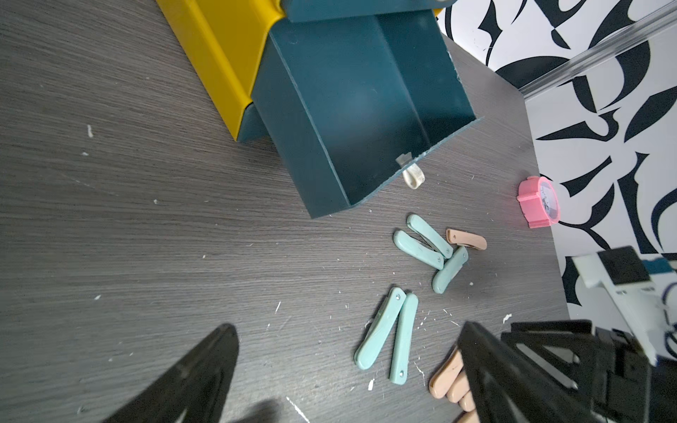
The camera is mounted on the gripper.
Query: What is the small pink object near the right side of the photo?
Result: It looks like a small pink alarm clock.
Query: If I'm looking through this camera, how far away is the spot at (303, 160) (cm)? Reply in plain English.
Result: The depth is 15.8 cm.
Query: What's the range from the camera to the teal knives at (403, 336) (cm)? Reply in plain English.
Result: The camera is 29.0 cm from the teal knives at (403, 336).
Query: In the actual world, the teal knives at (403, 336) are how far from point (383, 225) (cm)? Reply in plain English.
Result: Close to 13.0 cm.
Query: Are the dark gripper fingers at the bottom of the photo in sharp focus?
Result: No, they're blurry.
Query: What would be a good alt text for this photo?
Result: A robot gripper's view of a dark wood-grain surface with an open box, scattered folding-knife-like items and a black-and-white patterned area.
